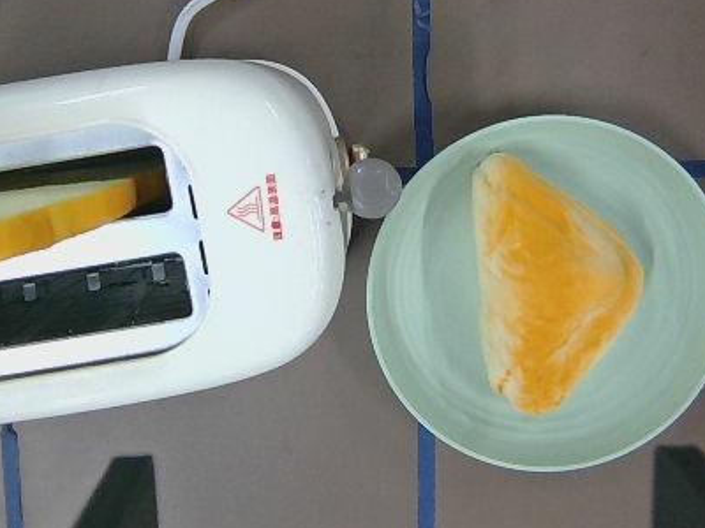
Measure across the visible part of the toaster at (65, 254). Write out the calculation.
Real span ≈ 12.9 cm
Edge pixels: (38, 79), (89, 409)
Span in pixels = √((89 − 38)² + (409 − 79)²) = 334 px
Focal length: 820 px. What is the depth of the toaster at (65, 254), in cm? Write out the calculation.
Depth = focal length × real span ÷ span in pixels = 820 × 12.9 ÷ 334 = 31.7 cm
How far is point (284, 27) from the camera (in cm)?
45.4
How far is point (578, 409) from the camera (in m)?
0.464
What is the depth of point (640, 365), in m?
0.463
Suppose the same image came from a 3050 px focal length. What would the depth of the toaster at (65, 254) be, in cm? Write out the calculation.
Depth = focal length × real span ÷ span in pixels = 3050 × 12.9 ÷ 334 = 117.8 cm
